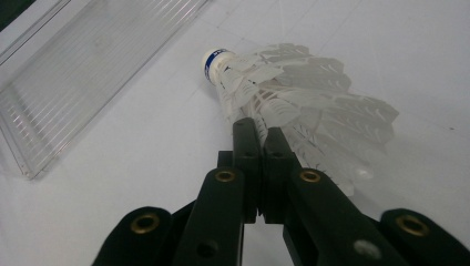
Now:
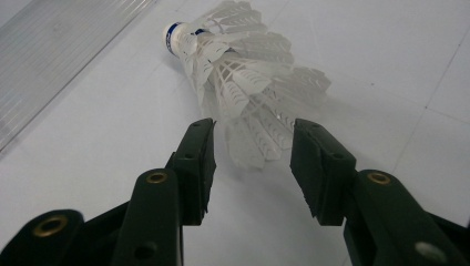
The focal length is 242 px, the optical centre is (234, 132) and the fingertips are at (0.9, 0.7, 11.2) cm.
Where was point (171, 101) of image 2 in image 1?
[207, 131]
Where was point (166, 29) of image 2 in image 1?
[208, 53]
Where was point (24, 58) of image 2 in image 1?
[68, 73]
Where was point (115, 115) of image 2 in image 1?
[152, 141]
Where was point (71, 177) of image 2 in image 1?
[107, 204]
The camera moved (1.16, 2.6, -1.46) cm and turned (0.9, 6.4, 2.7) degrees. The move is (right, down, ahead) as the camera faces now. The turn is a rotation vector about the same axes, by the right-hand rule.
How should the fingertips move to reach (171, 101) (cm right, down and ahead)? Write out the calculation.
In image 1: (207, 131)
Lens distortion: small
With the camera's turn undone = (207, 131) rotated by (-0.9, -6.4, -2.7) degrees = (179, 137)
Disparity in y = 137 - 101 = 36 px
Pixels from centre = 137 - 132 = 5 px
Depth = (focal length * move down - pixels from centre * move ahead) / disparity = (242 * 2.6 - 5 * (-1.46)) / 36 = (629.2 - (-7.3)) / 36 = 636.5 / 36 = 17.7 cm
Right of the camera = (x - centre x) * depth / focal length = (171 - 234) * 17.7 / 242 = -4.6 cm
Down from the camera = (y - centre y) * depth / focal length = (101 - 132) * 17.7 / 242 = -2.3 cm
Offset = (right, down, depth) - fingertips = (-4.6, -2.3, 17.7) - (0.9, 0.7, 11.2) = (-5.5, -3.0, 6.5) cm
Would closing now pinch that exact spot? no
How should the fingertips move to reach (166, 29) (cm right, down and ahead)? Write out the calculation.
In image 1: (208, 53)
Lens distortion: small
With the camera's turn undone = (208, 53) rotated by (-0.9, -6.4, -2.7) degrees = (177, 58)
Disparity in y = 58 - 29 = 29 px
Pixels from centre = 58 - 132 = -74 px
Depth = (focal length * move down - pixels from centre * move ahead) / disparity = (242 * 2.6 - (-74) * (-1.46)) / 29 = (629.2 - 108.04) / 29 = 521.16 / 29 = 18.0 cm
Right of the camera = (x - centre x) * depth / focal length = (166 - 234) * 18.0 / 242 = -5.1 cm
Down from the camera = (y - centre y) * depth / focal length = (29 - 132) * 18.0 / 242 = -7.7 cm
Offset = (right, down, depth) - fingertips = (-5.1, -7.7, 18.0) - (0.9, 0.7, 11.2) = (-6.0, -8.4, 6.8) cm
Would closing now pinch that exact spot? no
